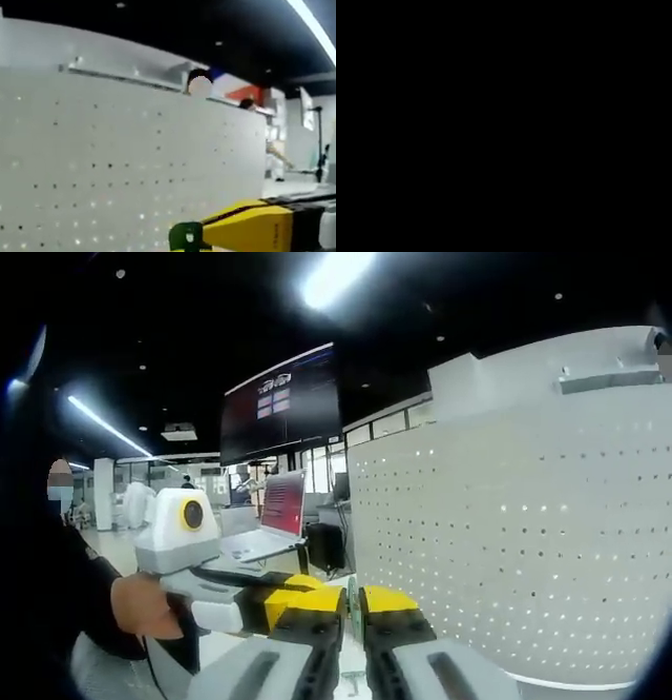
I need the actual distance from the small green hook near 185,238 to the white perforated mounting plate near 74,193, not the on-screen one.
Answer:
about 0.20 m
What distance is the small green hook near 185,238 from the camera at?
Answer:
about 0.12 m
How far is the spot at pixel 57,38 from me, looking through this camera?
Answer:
about 2.43 m
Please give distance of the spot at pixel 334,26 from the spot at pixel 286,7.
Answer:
about 0.98 m
